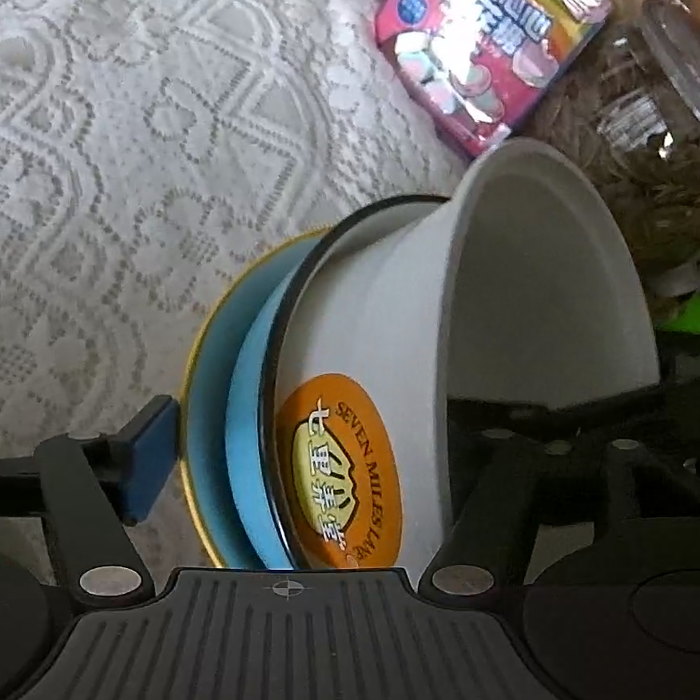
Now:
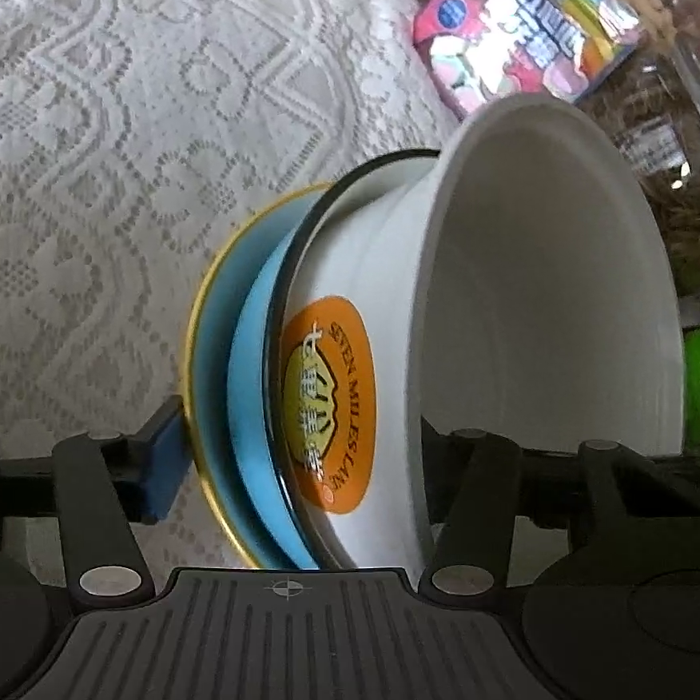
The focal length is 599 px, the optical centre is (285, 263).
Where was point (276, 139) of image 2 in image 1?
[250, 173]
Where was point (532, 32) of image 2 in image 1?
[496, 19]
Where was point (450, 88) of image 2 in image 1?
[419, 85]
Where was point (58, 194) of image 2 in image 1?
[42, 271]
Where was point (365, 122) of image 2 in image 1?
[337, 138]
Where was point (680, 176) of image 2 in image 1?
[663, 145]
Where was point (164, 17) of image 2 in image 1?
[121, 62]
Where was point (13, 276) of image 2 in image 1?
[12, 362]
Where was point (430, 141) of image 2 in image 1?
[405, 150]
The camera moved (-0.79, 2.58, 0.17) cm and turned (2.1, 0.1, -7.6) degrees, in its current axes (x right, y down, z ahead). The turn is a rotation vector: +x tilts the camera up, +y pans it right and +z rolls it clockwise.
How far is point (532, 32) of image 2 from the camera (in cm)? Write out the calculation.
Match in image 1: (496, 19)
Lens distortion: too large to triangulate
Estimated depth ≈ 32.9 cm
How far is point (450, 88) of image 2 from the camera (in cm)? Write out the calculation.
Match in image 1: (419, 85)
Lens distortion: too large to triangulate
Estimated depth ≈ 37.3 cm
